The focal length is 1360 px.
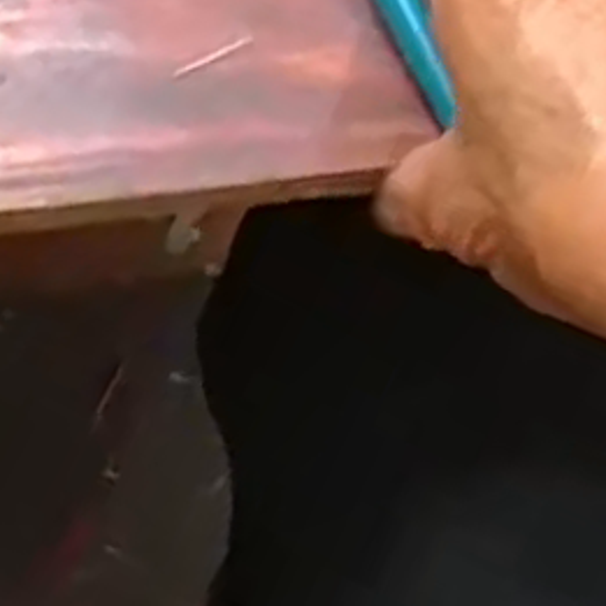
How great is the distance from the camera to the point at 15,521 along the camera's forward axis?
43.43 inches

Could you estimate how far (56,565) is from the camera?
109.9cm

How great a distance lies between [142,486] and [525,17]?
882 millimetres

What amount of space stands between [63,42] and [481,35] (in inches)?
4.99

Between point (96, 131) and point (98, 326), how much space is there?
78.1 cm

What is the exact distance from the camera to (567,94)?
0.248 metres

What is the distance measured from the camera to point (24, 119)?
33.3 cm

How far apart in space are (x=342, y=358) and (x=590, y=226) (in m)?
0.231

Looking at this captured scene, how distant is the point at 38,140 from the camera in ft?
1.087

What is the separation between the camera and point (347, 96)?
336 millimetres

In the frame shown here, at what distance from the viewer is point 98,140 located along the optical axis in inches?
13.07

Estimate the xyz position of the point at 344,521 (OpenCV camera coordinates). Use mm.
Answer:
(14, 71, 457)

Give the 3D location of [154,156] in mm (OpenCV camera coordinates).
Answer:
(-37, -36, 331)

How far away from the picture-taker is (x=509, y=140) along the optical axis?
0.253 meters

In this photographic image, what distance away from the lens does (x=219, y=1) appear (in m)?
0.345

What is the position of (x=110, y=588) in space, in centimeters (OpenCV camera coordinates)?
(-15.1, 22.2, 109.1)
